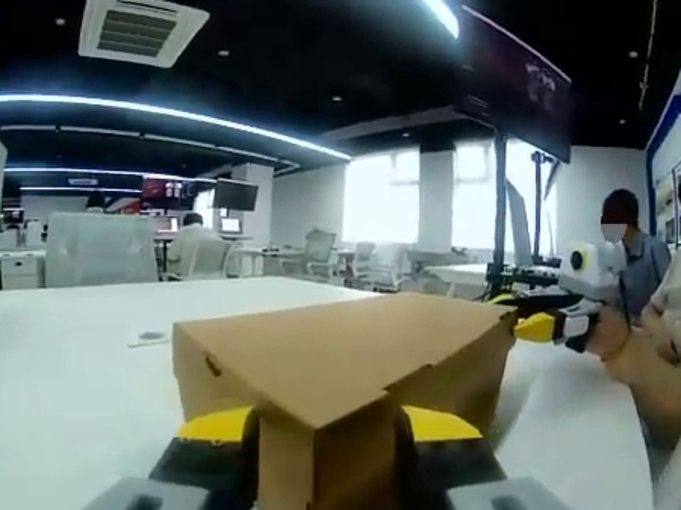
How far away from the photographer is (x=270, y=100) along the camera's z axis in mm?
3436

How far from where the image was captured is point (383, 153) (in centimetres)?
496.6

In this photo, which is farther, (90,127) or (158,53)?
(90,127)

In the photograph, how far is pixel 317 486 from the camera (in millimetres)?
97

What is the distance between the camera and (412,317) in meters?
0.252

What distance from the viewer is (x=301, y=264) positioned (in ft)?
11.442

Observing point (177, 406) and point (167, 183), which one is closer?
point (177, 406)

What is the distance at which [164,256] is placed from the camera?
2.660 m

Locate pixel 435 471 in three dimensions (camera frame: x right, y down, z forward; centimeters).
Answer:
(2.6, 5.6, 6.6)

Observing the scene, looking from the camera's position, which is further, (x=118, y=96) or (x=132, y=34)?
(x=118, y=96)

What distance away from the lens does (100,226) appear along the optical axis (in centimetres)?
93.4

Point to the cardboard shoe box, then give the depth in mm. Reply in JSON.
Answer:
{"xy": [344, 397], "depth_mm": 118}

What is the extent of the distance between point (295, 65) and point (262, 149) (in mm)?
2419

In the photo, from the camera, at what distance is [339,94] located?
3.401 metres

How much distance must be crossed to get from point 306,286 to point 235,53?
100.04 inches

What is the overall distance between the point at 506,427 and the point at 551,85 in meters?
1.103

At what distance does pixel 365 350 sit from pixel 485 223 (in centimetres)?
420.6

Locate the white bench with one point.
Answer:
[11,404]

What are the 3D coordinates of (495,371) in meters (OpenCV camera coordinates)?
(0.141, 0.102, 0.248)
